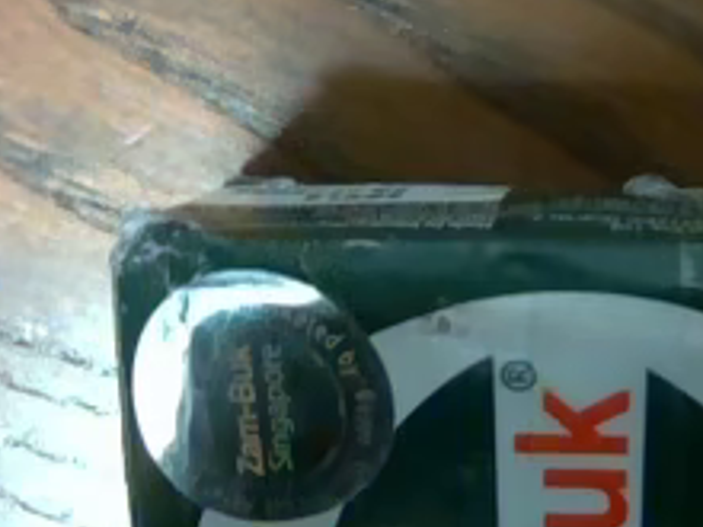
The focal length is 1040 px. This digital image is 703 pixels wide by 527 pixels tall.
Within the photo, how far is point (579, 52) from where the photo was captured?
0.08 metres

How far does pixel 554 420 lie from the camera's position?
64 mm

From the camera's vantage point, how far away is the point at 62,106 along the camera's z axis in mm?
95

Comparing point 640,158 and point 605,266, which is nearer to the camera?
point 605,266

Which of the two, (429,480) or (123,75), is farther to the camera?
(123,75)

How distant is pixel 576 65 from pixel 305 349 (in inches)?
1.39

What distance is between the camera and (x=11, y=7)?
0.09 m

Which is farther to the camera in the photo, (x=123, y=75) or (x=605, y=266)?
(x=123, y=75)

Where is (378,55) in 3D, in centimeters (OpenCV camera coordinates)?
(0.3, -1.7, 8.8)

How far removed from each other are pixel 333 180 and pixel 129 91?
1.9cm

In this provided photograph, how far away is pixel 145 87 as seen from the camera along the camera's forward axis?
0.305 ft

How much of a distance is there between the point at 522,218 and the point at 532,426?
0.01 m

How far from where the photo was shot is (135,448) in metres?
0.07

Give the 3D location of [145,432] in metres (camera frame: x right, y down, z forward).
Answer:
(-0.013, 0.011, 0.071)

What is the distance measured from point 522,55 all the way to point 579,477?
0.122ft

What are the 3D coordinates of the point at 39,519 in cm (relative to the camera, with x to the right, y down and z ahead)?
(-2.9, 2.4, 10.5)

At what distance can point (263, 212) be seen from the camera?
7.2 cm

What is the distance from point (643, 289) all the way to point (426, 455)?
1.8 cm

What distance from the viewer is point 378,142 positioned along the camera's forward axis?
0.09 m

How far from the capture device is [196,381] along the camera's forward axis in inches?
2.70
